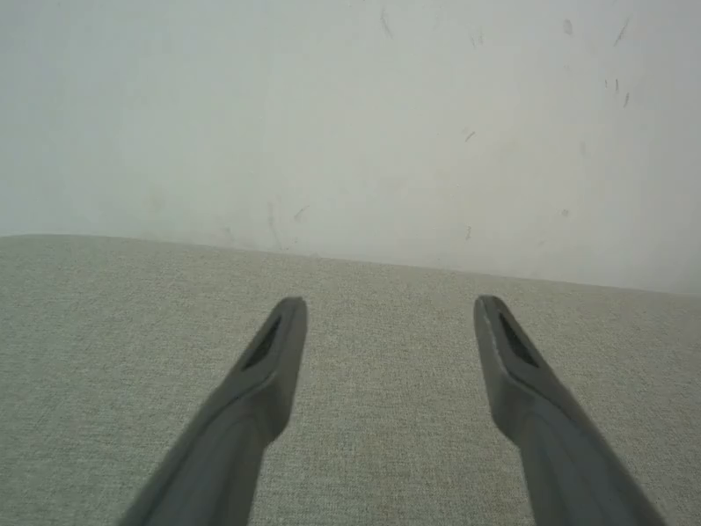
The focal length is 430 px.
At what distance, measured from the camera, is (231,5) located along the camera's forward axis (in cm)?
46.4

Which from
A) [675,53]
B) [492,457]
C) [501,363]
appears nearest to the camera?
[501,363]

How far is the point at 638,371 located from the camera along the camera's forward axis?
290 millimetres

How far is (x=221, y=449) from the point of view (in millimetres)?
67

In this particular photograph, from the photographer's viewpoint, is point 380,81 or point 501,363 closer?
point 501,363

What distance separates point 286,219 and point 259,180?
6.1 centimetres

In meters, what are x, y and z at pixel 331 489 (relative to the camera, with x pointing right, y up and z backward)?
(-0.009, -0.109, -0.214)

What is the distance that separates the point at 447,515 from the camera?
203mm

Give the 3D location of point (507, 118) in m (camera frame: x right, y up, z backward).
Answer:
(0.188, 0.175, -0.497)

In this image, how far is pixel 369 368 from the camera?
0.288m

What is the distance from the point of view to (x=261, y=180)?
565 mm

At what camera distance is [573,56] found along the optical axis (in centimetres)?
45.5

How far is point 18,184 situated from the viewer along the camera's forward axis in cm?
59.3

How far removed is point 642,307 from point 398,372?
10.10 inches

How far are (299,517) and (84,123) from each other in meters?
0.532

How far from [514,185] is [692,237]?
0.282m

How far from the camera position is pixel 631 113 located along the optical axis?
1.575 ft

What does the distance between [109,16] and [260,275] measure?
34.2 cm

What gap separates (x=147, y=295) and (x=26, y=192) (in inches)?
14.51

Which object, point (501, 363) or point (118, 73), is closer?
point (501, 363)

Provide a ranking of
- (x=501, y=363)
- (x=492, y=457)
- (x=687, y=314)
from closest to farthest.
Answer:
(x=501, y=363), (x=492, y=457), (x=687, y=314)

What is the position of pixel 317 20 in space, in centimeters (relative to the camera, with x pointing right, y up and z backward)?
(-3.6, 26.2, -46.3)

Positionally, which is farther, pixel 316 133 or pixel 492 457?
pixel 316 133
